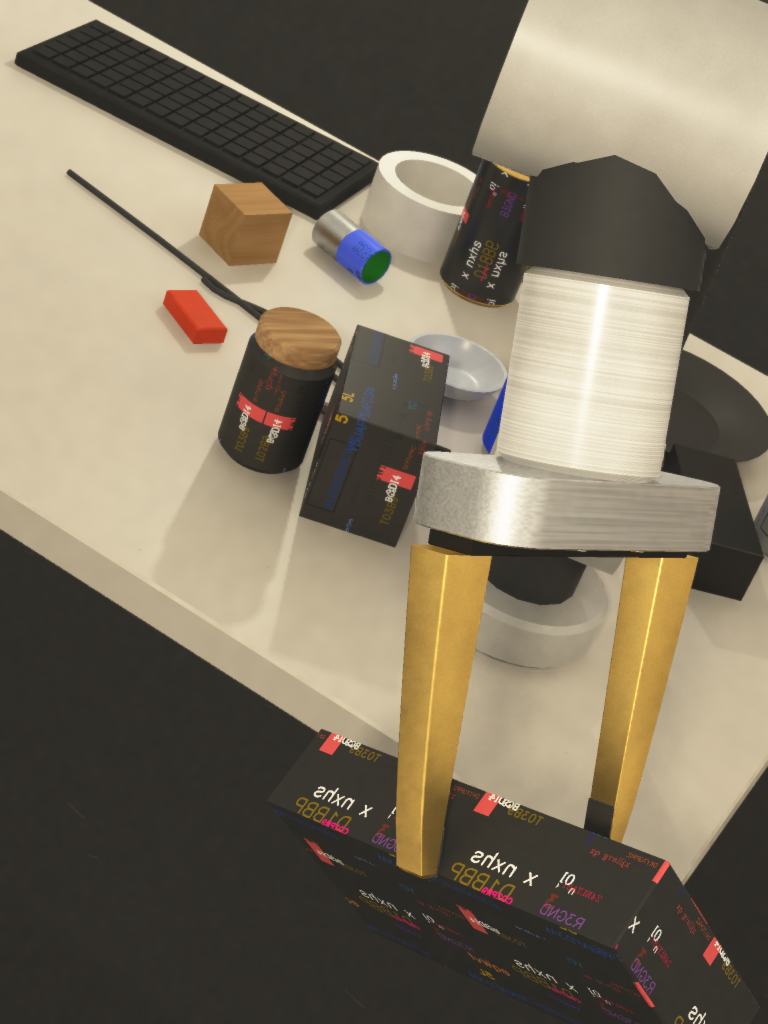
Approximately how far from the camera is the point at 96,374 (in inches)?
57.99

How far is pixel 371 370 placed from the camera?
4.670 feet

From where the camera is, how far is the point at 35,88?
1.803 meters

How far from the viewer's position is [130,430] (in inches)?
56.31

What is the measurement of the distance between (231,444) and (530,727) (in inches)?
11.33

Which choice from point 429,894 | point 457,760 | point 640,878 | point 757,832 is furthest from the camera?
point 757,832

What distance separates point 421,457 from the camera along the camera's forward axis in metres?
1.378

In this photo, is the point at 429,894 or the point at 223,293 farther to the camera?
the point at 223,293

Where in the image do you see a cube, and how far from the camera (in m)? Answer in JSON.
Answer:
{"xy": [245, 223], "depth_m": 1.641}

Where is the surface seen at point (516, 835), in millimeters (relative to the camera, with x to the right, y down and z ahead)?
(48, 118, 783)

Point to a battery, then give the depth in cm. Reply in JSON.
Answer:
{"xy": [351, 247], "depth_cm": 169.5}

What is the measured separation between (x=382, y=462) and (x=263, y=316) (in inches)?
4.93

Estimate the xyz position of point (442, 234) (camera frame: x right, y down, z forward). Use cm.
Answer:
(4.8, -22.8, 176.0)

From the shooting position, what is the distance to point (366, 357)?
4.709 ft

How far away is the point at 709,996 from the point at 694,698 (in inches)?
24.31

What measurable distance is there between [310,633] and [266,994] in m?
1.057

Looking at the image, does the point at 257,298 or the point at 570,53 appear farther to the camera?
the point at 257,298

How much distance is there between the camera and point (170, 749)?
2.537 meters

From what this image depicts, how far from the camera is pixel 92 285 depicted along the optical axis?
5.147 ft
